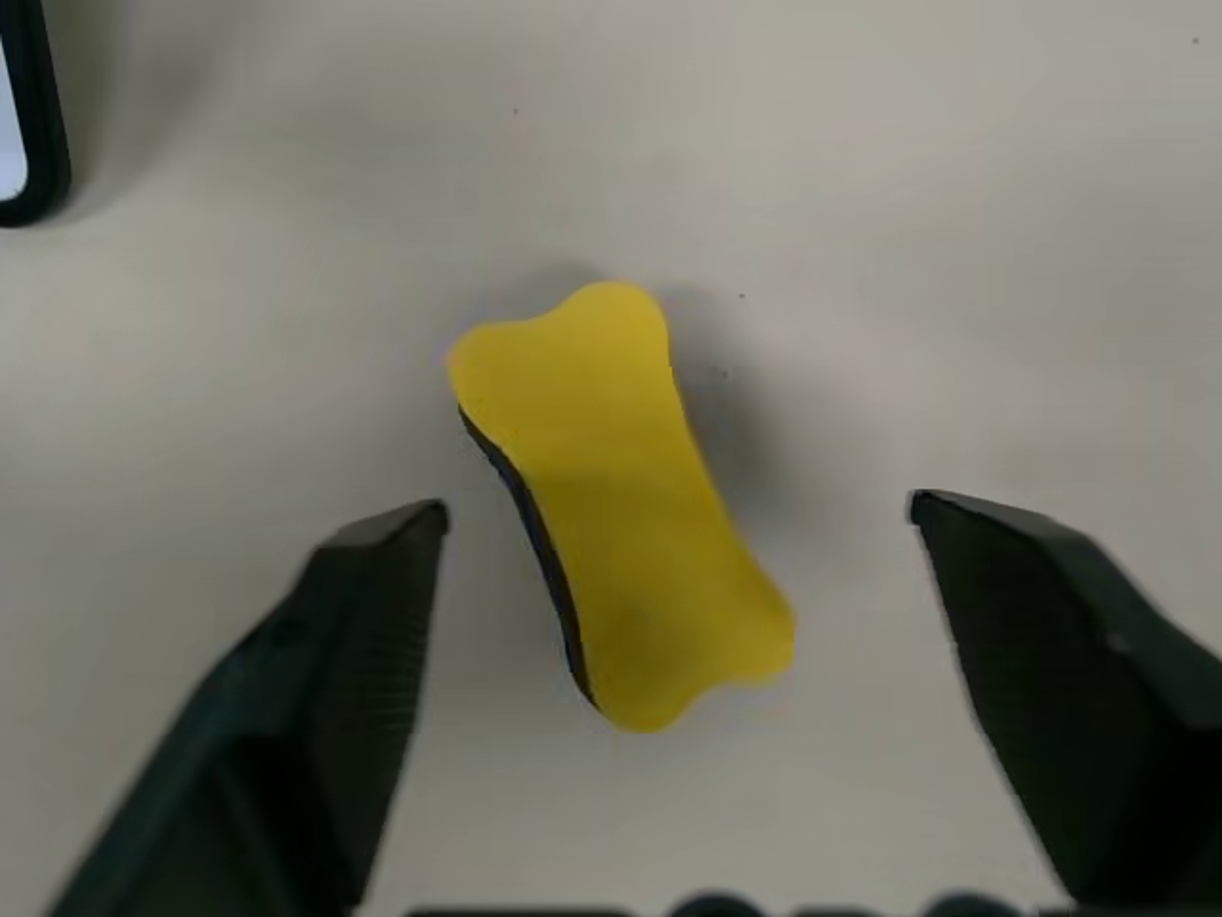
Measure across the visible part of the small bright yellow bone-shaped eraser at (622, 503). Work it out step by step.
Real size: about 6.8 cm
Edge pixels: (540, 315), (704, 691)
Apparent size = sqrt((704 - 540)^2 + (691 - 315)^2) = 410 px
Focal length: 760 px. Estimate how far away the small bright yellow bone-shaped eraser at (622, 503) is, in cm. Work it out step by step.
Depth = focal length * real size / apparent size = 760 * 6.8 / 410 = 12.6 cm
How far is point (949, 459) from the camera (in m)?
0.156
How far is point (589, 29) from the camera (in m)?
0.153
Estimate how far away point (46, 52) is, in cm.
12.8
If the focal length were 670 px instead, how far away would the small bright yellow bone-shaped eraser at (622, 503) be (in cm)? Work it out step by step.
Depth = focal length * real size / apparent size = 670 * 6.8 / 410 = 11.1 cm
